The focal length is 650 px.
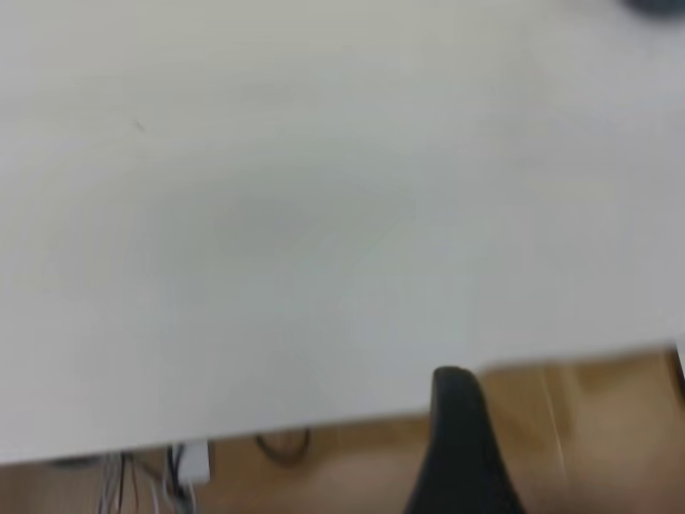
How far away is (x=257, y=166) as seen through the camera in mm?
497

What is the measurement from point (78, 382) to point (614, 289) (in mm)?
384

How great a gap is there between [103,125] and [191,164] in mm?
73

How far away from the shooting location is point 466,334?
0.469m

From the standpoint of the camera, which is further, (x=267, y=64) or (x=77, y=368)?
(x=267, y=64)

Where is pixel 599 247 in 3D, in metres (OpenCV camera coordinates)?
(0.188, -0.013, 0.496)

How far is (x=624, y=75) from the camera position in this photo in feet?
1.777

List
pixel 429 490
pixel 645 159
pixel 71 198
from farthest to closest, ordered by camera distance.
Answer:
pixel 645 159, pixel 71 198, pixel 429 490

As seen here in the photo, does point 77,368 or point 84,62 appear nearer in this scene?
point 77,368

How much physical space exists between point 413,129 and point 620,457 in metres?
0.738

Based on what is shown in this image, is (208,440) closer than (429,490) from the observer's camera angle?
No

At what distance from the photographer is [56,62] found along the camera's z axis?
51.2 cm

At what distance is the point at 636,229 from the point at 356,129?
0.743 ft

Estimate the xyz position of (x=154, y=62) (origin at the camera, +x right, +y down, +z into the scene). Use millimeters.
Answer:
(-153, -159, 517)

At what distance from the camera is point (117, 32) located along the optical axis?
523 mm

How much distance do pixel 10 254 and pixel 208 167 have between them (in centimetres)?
15.0

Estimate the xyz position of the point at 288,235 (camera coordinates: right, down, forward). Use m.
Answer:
(-0.045, -0.022, 0.483)

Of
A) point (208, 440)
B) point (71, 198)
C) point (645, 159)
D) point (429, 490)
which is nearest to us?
point (429, 490)

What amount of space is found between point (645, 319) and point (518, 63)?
0.741 ft

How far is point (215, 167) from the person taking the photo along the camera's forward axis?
495 mm

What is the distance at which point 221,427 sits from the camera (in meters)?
0.439

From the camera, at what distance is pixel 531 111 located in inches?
20.71

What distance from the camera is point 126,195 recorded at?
1.587 feet
